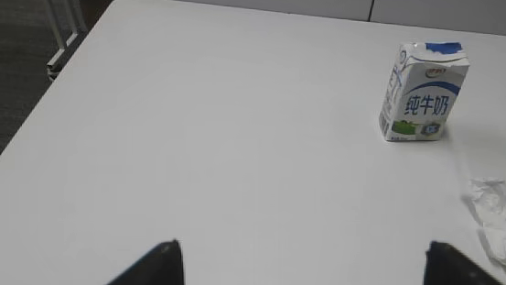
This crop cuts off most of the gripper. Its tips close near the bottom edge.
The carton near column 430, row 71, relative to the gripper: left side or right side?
right
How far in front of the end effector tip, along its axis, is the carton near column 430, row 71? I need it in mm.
around 355 mm
